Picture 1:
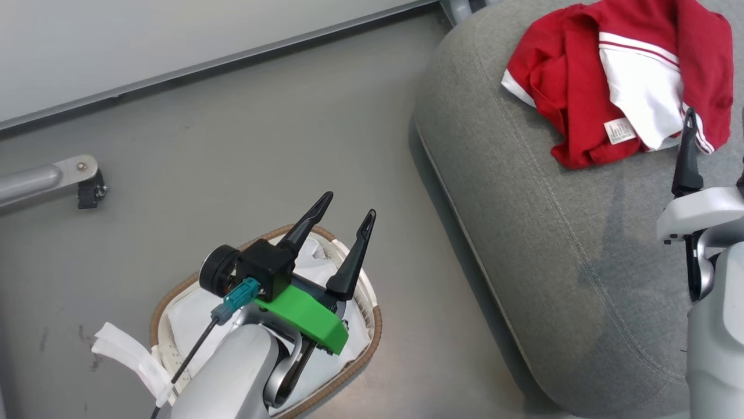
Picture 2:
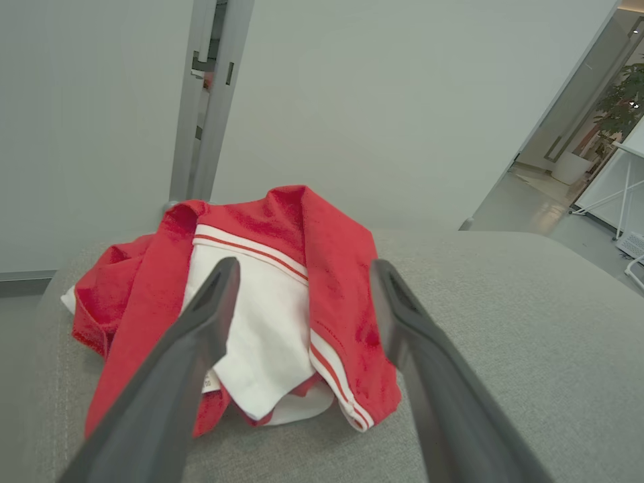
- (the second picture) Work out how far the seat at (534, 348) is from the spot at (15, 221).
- I'd say 0.766 m.
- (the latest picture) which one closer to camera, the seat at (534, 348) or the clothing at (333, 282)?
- The clothing is in front.
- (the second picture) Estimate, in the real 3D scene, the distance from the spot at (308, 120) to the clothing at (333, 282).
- About 0.507 m, straight-line.
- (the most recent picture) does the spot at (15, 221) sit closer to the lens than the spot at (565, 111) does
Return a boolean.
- True
